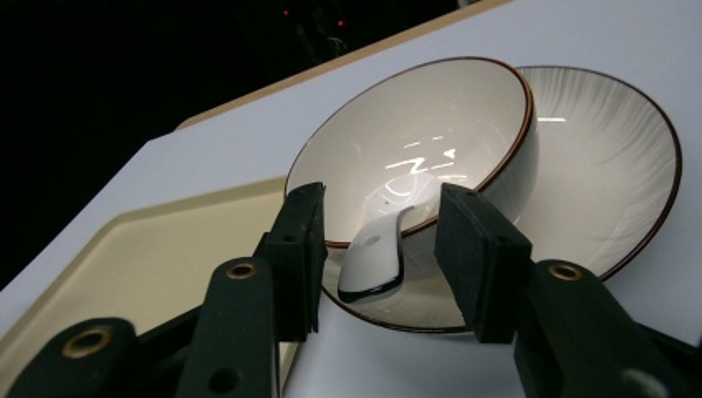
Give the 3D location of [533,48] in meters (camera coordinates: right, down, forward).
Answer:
(0.149, -0.121, 0.289)

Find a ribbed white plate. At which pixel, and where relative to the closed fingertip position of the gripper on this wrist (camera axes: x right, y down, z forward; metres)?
(605,165), offset (0.111, -0.022, 0.055)

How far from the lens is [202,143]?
0.524 metres

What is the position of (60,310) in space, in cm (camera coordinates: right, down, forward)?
(-30.0, 11.6, 37.0)

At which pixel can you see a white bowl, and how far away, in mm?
(413, 140), 197 mm

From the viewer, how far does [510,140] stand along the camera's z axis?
15.9cm

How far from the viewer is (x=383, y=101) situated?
19.8 cm

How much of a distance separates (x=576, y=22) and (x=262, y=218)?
0.988 feet

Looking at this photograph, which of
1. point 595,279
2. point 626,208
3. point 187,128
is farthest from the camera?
point 187,128

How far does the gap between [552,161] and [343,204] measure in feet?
0.369

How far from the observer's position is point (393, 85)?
195mm

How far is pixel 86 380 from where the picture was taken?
48 millimetres

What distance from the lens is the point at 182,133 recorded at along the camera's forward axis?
0.612 metres

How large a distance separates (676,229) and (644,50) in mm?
144

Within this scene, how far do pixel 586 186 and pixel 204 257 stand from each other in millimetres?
278

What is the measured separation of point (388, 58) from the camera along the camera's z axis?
0.415 metres

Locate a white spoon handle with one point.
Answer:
(375, 261)

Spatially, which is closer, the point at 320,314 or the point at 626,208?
the point at 626,208

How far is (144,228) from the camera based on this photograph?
0.409 metres

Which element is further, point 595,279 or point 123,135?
point 123,135
